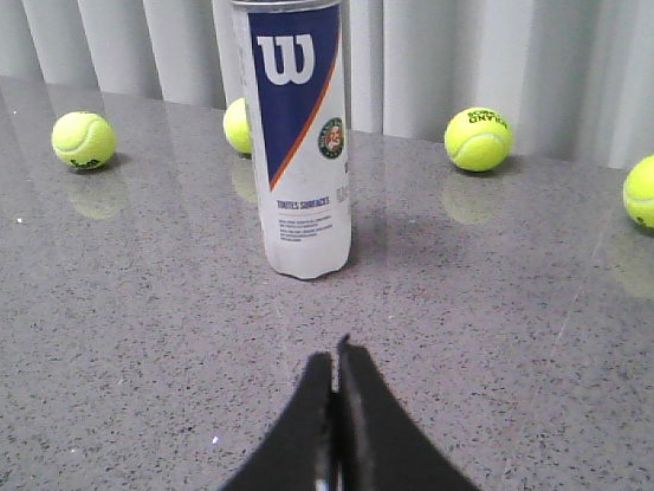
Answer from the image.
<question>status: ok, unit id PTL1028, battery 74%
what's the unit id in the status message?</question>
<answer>PTL1028</answer>
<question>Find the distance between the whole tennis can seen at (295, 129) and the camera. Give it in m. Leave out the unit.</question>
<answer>0.393</answer>
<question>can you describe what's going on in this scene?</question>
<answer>a tall wilson container with a white, blue and orange design stands on a speckled grey surface, with several yellow-green balls spread out around it. there's a pale ridged backdrop behind them. the dark tip of a gripper pokes in from the bottom of the view.</answer>
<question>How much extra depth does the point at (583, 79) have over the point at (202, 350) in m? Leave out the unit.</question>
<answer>0.235</answer>
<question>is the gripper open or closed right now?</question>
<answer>it looks closed</answer>
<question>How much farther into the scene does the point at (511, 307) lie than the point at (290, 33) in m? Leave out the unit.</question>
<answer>0.066</answer>
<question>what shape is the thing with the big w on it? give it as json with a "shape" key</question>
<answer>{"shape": "cylinder"}</answer>
